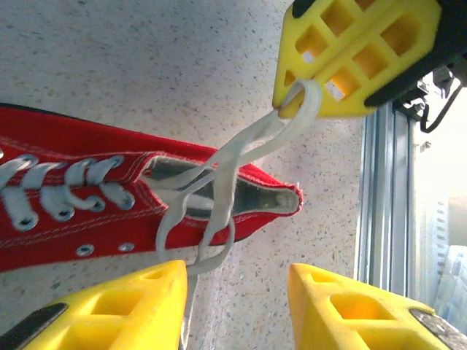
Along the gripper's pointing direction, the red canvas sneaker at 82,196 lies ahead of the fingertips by 5 centimetres.
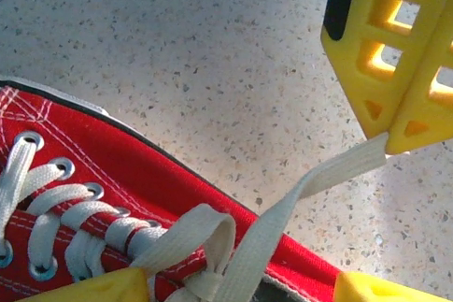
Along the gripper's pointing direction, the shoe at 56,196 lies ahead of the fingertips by 4 centimetres.
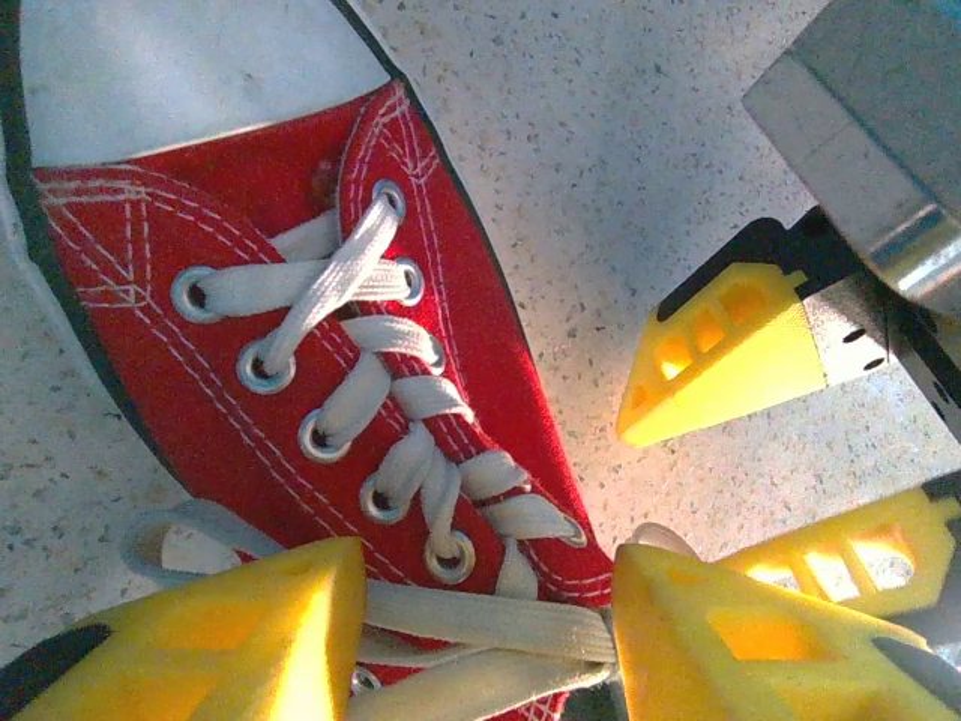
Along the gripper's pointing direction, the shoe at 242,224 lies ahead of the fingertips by 3 centimetres.
